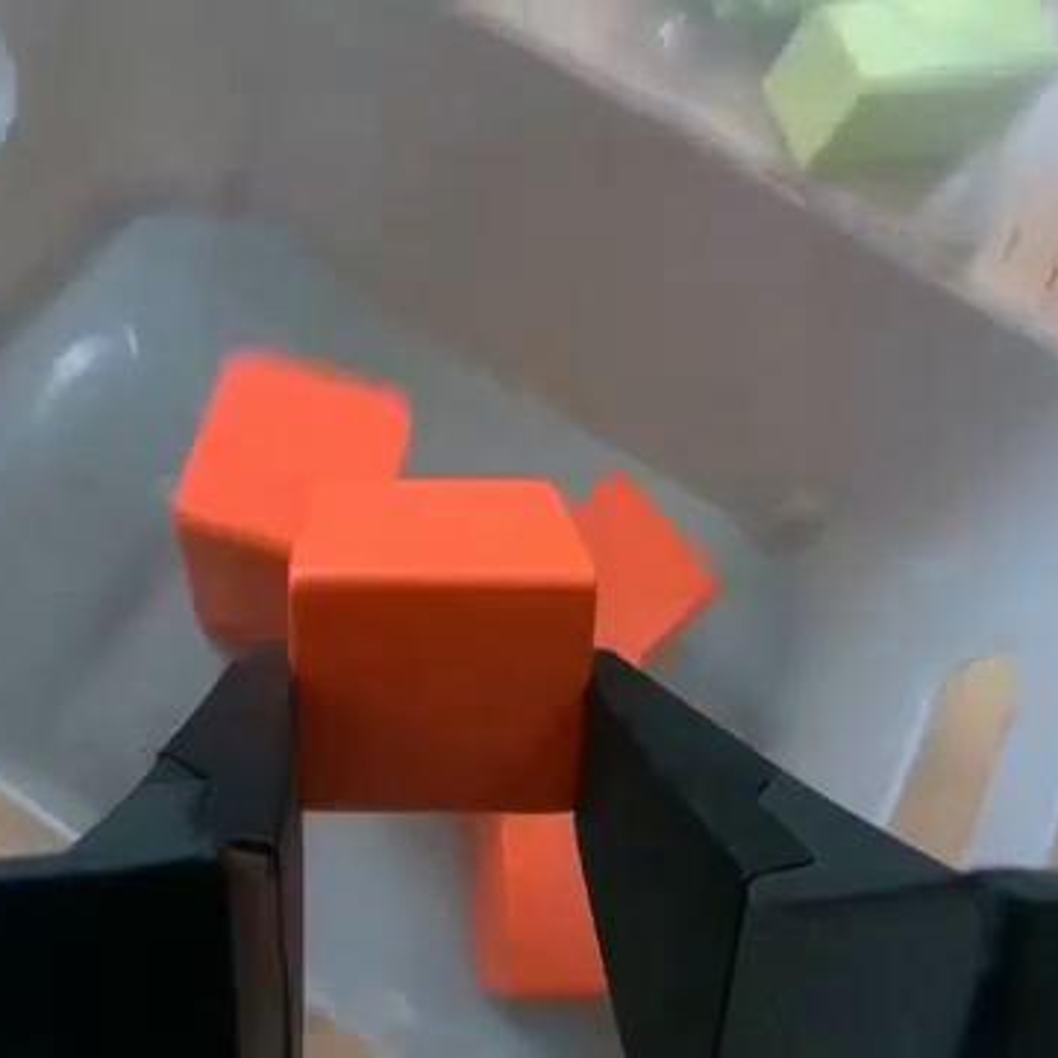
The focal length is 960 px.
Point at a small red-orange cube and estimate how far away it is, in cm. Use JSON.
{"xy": [445, 583], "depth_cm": 9.0}
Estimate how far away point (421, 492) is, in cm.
10.9
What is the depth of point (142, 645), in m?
0.187
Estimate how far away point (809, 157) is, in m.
0.248
